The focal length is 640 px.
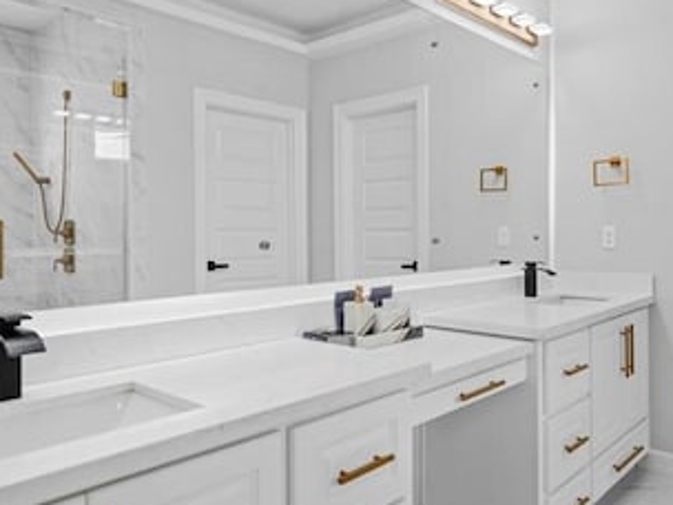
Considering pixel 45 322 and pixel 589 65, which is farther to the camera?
pixel 589 65

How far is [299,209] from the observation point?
2.10 meters

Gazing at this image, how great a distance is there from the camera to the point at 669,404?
9.06 feet

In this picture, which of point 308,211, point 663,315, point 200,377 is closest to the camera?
point 200,377

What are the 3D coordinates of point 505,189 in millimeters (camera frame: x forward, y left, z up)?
(2838, -786, 291)

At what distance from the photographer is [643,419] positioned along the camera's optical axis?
2741 mm

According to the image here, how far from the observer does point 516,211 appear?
289 centimetres

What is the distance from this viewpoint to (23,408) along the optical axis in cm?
138

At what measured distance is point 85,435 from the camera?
1.45m

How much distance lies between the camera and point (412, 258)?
97.3 inches

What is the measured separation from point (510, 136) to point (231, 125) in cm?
146

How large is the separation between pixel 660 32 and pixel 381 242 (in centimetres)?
168

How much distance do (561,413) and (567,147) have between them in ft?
4.83

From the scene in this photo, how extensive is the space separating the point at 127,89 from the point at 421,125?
114 cm

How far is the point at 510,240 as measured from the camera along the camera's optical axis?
114 inches

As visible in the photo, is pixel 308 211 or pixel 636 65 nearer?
pixel 308 211

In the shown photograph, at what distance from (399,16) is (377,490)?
5.62 feet

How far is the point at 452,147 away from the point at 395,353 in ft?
3.93

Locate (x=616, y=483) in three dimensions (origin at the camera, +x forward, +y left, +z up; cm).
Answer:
(263, -122, -100)

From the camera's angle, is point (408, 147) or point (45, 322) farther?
point (408, 147)

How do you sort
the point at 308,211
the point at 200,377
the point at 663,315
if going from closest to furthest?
the point at 200,377, the point at 308,211, the point at 663,315

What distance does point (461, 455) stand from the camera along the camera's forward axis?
7.48ft

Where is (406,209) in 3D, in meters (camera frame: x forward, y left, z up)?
(2.45, -0.28, 0.17)
